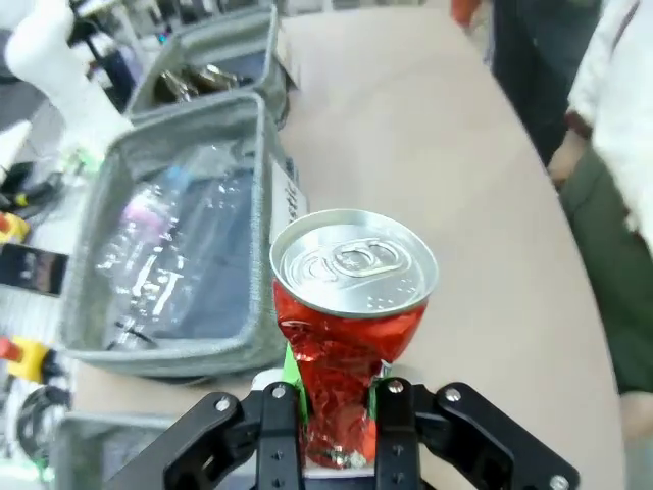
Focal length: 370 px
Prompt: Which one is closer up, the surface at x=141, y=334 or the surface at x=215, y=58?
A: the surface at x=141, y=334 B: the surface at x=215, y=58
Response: A

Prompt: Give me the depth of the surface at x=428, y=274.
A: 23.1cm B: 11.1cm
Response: B

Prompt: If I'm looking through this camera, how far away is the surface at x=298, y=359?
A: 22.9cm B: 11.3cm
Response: B

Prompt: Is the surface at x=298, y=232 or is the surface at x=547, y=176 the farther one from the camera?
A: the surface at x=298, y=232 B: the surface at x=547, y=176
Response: B

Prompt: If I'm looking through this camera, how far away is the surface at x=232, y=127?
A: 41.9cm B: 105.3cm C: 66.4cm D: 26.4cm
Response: A

